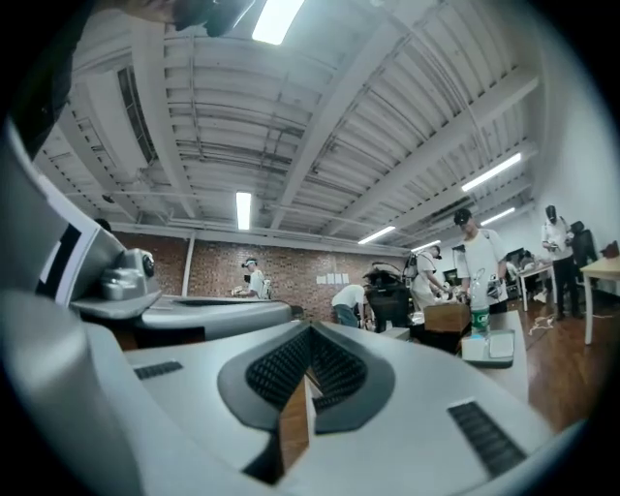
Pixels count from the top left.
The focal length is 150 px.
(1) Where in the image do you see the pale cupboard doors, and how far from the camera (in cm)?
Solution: I'd need a view that shows the pale cupboard doors, and this one doesn't.
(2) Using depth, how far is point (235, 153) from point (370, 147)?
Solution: 195 cm
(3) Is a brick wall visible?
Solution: yes
